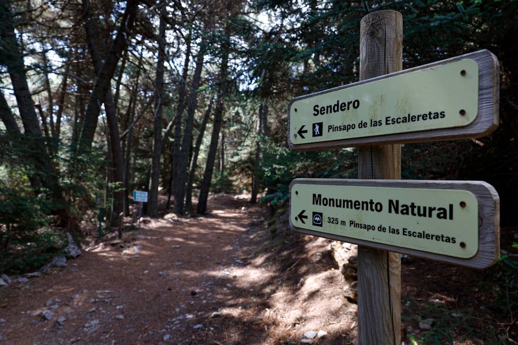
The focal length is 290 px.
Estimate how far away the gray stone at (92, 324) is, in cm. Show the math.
Edges: (84, 326), (99, 321)
Real span ≈ 23.9 cm
Span in the image = √((99 − 84)² + (326 − 321)²) = 16 px
Distance from the camera = focal length × real span ÷ span in the image = 290 × 23.9 ÷ 16 = 433.2 cm
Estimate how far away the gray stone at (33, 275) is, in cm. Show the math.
Edges: (23, 276), (41, 273)
Real span ≈ 36.6 cm
Span in the image = √((41 − 23)² + (276 − 273)²) = 18 px
Distance from the camera = focal length × real span ÷ span in the image = 290 × 36.6 ÷ 18 = 589.7 cm
